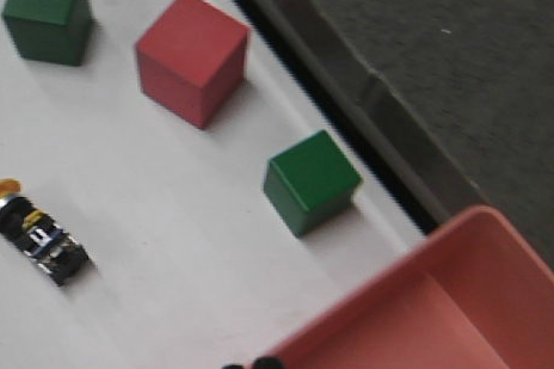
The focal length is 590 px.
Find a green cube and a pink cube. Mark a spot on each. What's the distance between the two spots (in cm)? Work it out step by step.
Green cube: at (313, 182), depth: about 39.9 cm
Pink cube: at (191, 51), depth: about 41.2 cm
Difference across the image: about 12.4 cm
Depth difference = 41.2 - 39.9 = 1.3 cm
Straight-line distance = sqrt(difference across the image^2 + depth difference^2) = sqrt(12.4^2 + 1.3^2) = 12.5 cm
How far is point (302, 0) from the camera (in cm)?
39.7
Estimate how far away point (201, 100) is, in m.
0.420
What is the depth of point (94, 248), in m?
0.426
